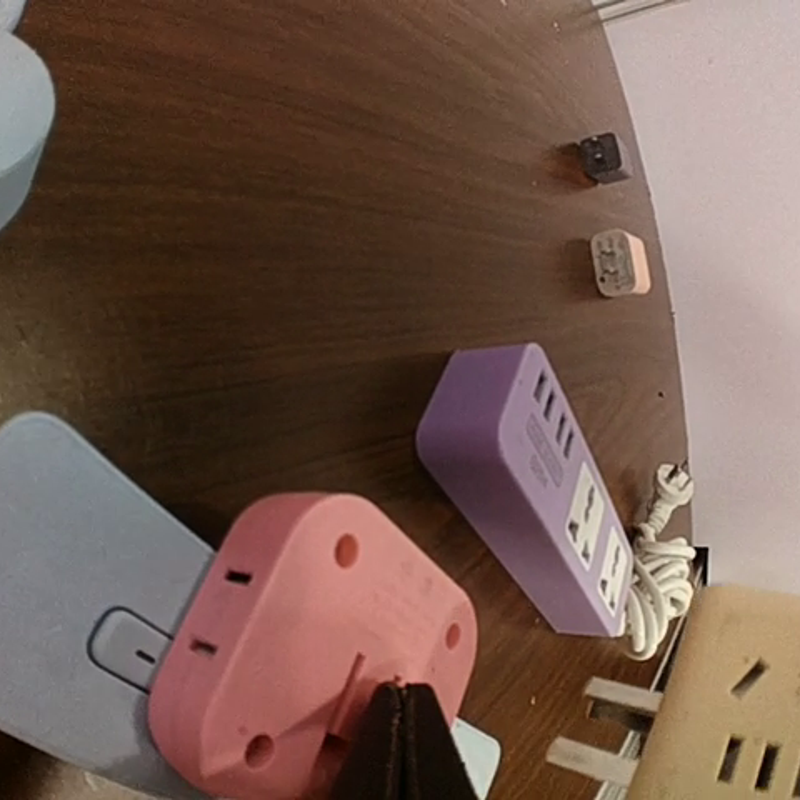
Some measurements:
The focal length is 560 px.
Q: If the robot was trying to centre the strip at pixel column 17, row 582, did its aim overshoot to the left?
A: no
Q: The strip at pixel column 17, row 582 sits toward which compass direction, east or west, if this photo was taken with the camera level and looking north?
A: west
